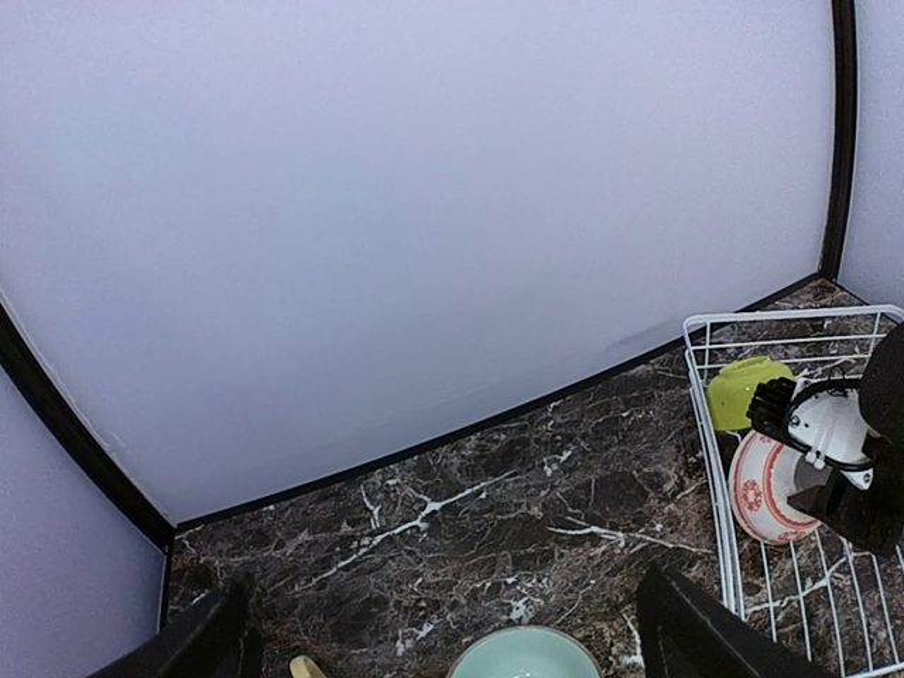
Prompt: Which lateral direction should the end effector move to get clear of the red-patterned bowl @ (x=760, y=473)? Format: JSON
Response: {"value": "left"}

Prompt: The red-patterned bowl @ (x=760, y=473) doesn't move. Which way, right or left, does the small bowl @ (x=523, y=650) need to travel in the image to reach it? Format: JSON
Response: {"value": "right"}

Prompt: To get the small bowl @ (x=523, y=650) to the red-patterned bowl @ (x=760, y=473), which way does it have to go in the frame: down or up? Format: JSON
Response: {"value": "up"}

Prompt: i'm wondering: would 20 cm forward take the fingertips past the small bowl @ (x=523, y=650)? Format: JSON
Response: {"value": true}

